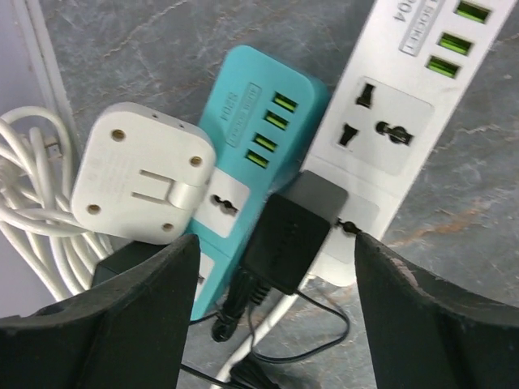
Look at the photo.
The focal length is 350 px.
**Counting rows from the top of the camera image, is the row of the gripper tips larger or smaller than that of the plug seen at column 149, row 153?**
Larger.

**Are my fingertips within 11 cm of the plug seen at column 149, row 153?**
Yes.

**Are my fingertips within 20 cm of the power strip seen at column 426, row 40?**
Yes.

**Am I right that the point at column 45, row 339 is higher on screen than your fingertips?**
No.

